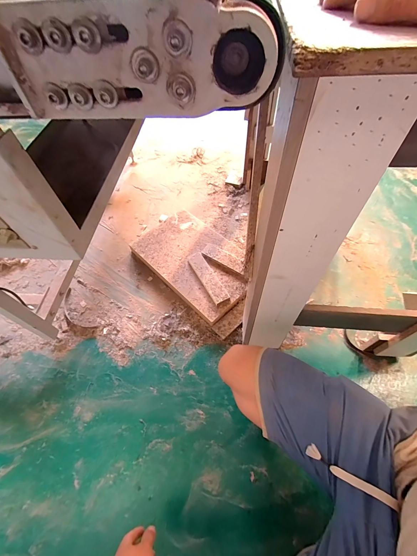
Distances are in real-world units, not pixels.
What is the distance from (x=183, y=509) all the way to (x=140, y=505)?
0.117 metres

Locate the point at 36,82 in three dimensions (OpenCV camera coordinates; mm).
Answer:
(-157, -178, 226)

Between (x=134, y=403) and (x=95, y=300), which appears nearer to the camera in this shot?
(x=134, y=403)

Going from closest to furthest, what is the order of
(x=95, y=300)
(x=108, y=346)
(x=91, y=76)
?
(x=91, y=76)
(x=108, y=346)
(x=95, y=300)

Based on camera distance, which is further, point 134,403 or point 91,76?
point 134,403

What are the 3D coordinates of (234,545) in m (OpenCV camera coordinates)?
(0.064, 0.666, 0.620)

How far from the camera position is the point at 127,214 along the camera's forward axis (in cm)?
131.4

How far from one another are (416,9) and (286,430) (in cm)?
59.9

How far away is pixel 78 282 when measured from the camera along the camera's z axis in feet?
3.583

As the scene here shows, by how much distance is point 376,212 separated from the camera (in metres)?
1.247

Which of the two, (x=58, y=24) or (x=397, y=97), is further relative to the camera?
(x=397, y=97)

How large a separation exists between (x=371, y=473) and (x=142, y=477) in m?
0.597

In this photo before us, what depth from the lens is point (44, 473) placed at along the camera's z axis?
0.726m

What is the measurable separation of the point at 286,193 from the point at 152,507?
84.4 cm

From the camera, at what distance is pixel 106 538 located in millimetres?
641

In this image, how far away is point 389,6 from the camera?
21.1cm

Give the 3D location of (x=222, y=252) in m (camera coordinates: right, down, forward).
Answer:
(0.060, -0.107, 1.062)

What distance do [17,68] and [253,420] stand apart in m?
0.642

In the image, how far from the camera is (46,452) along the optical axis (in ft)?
2.468

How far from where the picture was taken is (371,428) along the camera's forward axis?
449 millimetres

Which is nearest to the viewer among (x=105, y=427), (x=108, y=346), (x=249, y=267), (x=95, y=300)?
(x=249, y=267)

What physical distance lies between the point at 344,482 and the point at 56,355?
0.935 m

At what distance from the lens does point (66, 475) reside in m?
0.719
